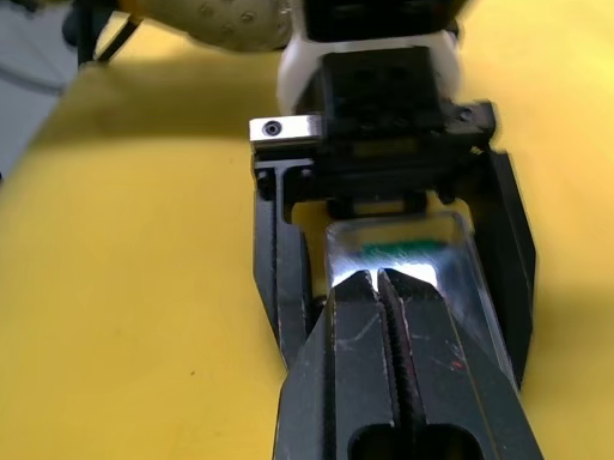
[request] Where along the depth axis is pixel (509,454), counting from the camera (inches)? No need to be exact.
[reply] 2 inches.
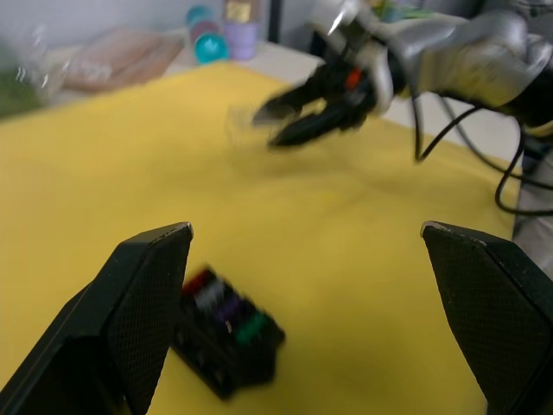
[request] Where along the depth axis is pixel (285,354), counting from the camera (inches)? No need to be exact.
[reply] 8 inches.
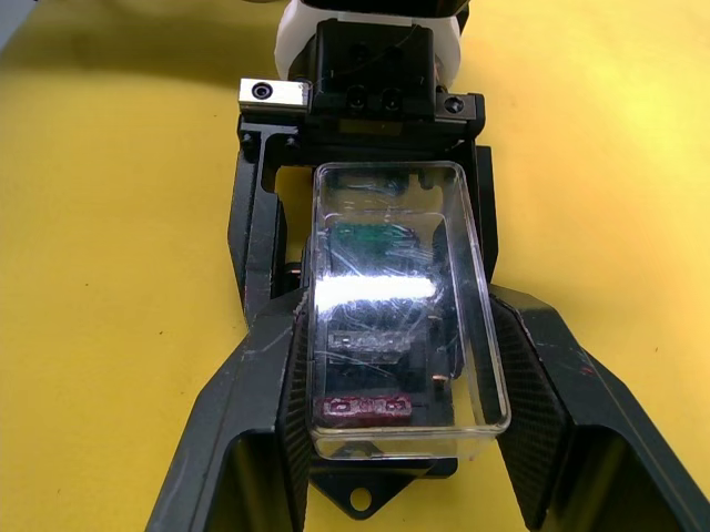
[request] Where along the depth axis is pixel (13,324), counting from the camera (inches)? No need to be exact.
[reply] 5 inches.
